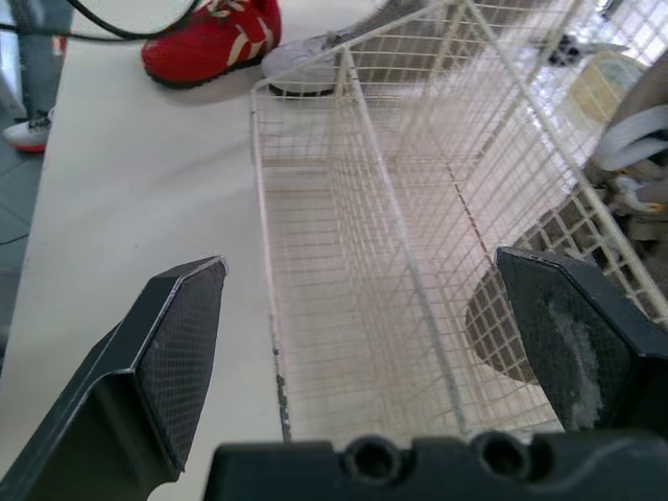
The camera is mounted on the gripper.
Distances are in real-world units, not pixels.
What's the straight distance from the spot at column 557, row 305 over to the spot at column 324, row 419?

roughly 239mm

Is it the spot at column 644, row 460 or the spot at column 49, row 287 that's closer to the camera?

the spot at column 644, row 460

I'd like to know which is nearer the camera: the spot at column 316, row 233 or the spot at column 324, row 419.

the spot at column 324, row 419

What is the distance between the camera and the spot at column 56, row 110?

roughly 399mm

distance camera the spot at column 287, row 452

roughly 47mm

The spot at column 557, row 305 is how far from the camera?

roughly 75mm

